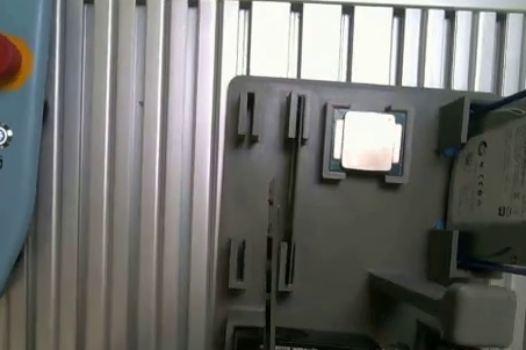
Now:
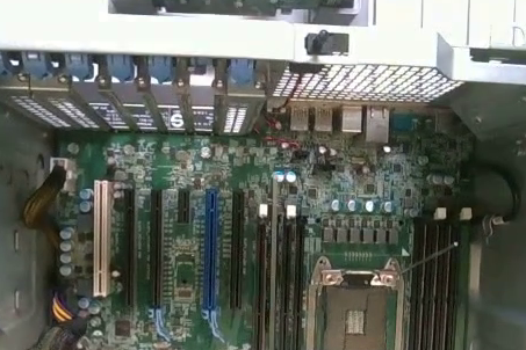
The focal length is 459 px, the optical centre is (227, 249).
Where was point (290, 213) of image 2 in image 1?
out of view
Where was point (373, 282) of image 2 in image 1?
out of view
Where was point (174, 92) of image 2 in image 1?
out of view
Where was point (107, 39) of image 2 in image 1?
out of view
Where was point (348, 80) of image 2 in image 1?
out of view
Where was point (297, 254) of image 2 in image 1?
out of view
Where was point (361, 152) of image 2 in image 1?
out of view
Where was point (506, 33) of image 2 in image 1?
out of view
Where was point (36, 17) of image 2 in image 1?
out of view
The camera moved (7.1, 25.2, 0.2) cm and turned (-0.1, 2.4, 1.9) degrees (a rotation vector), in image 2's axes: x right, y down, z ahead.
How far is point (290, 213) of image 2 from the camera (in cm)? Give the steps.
Same point in image 1: out of view, so can't triangulate
Depth ≈ 33.7 cm
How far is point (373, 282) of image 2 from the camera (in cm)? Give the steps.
Same point in image 1: out of view, so can't triangulate
Depth ≈ 36.1 cm
